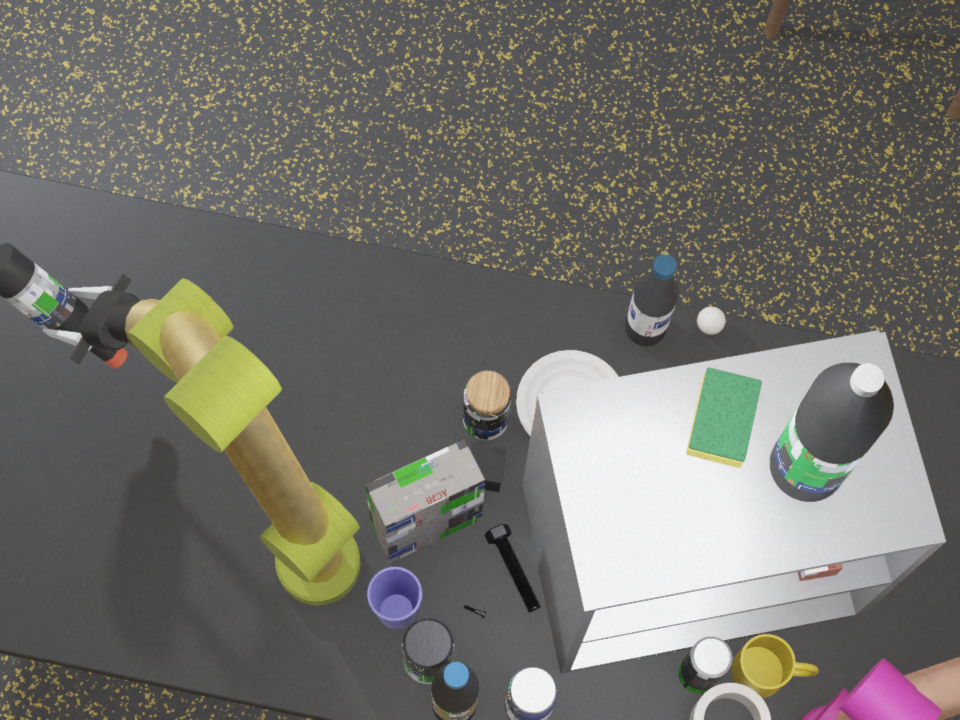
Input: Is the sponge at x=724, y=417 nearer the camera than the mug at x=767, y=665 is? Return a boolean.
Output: True
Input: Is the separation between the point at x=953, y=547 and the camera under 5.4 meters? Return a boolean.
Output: True
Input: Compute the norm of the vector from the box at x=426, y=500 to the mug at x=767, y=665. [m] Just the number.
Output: 0.53
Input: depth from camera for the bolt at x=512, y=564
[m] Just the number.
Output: 2.41
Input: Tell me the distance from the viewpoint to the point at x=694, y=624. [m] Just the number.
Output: 2.40
